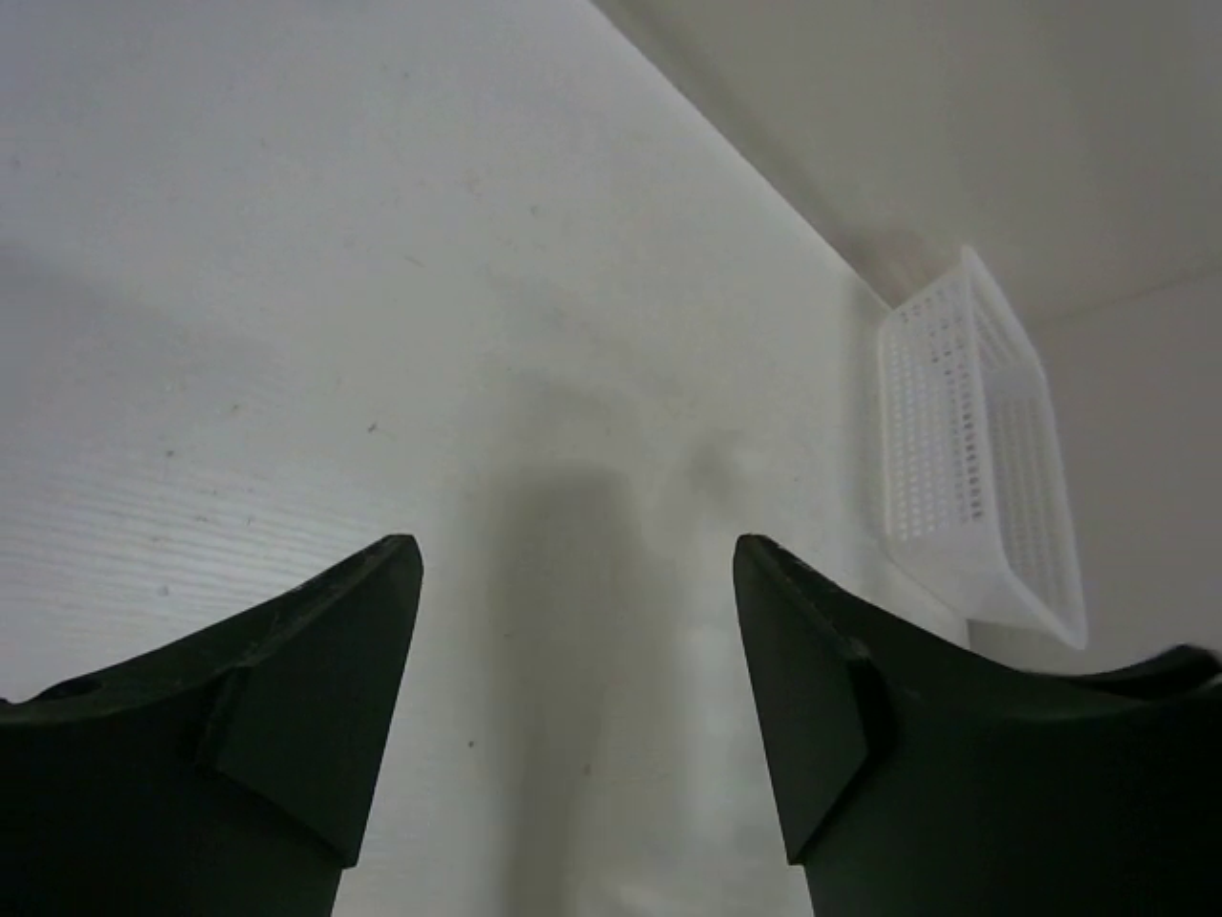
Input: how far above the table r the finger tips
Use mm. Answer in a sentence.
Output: The drop is 160 mm.
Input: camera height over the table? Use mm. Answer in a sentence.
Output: It's 265 mm up.
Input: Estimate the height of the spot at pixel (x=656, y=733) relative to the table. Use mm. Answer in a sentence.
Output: Its height is 0 mm.
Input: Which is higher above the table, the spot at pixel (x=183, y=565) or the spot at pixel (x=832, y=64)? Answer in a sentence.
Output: It's the spot at pixel (x=832, y=64).
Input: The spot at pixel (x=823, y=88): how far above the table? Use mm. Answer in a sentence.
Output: It's 73 mm up.
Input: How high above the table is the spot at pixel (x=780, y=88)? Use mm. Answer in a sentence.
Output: It's 47 mm up.
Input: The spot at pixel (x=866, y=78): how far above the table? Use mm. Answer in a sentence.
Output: It's 103 mm up.
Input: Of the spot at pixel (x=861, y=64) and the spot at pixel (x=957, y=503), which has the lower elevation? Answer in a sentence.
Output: The spot at pixel (x=957, y=503) is lower.
